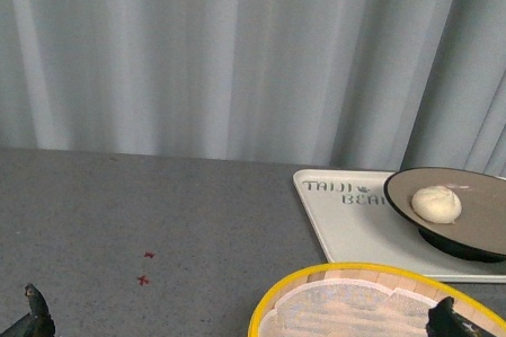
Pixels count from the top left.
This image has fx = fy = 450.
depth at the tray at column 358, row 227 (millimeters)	607
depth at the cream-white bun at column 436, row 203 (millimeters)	576
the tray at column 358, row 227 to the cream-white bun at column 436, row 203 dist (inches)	3.9
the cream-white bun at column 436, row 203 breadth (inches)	2.4
